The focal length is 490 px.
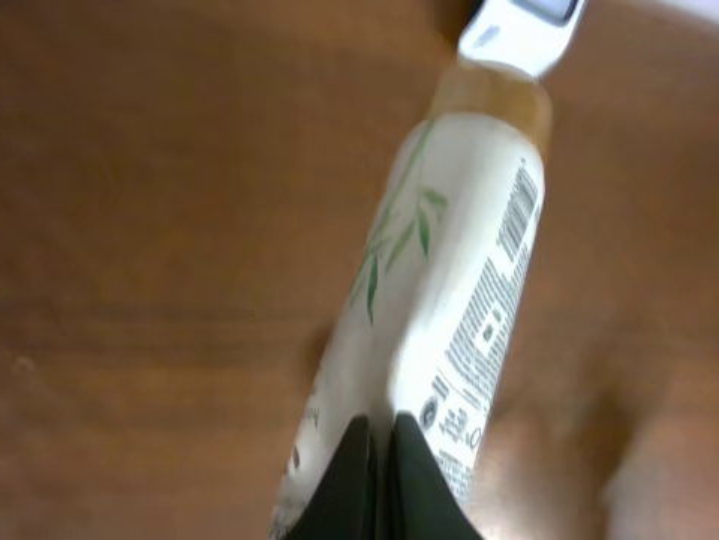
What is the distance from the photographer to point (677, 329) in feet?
1.723

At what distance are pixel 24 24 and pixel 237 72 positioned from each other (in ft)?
0.473

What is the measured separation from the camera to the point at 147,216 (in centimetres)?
36.9

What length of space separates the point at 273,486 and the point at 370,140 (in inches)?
11.69

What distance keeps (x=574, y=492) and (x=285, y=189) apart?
1.321 feet

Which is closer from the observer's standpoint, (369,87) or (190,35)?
(190,35)

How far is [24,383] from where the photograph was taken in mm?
339

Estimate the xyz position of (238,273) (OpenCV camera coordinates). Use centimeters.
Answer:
(-9.4, 0.3, 38.6)

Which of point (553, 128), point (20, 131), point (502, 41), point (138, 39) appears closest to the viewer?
point (20, 131)

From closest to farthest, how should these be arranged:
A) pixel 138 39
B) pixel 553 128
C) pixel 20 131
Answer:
1. pixel 20 131
2. pixel 138 39
3. pixel 553 128

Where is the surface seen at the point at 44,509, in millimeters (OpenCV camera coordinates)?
(-212, 162, 338)

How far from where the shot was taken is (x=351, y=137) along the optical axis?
1.385ft

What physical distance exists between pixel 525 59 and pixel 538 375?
301 mm

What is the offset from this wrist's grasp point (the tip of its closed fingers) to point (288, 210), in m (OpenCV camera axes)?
(-0.062, -0.082, 0.306)

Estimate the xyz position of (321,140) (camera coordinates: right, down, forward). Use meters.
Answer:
(-0.032, -0.109, 0.413)

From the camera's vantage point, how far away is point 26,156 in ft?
1.141

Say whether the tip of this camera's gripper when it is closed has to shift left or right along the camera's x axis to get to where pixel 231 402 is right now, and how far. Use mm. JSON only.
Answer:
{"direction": "left", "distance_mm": 102}

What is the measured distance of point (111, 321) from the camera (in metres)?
0.357

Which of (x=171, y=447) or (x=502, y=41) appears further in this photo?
(x=502, y=41)

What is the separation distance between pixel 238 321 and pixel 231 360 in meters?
0.030

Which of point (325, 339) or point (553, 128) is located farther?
point (553, 128)

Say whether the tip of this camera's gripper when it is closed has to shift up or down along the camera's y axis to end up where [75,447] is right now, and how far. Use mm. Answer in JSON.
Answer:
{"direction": "down", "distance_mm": 89}

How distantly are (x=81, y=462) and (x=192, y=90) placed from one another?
0.283m

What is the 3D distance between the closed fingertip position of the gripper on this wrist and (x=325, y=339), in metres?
0.311

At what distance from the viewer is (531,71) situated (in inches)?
18.06

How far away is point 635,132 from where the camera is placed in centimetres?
52.5

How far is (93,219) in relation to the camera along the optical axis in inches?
14.09
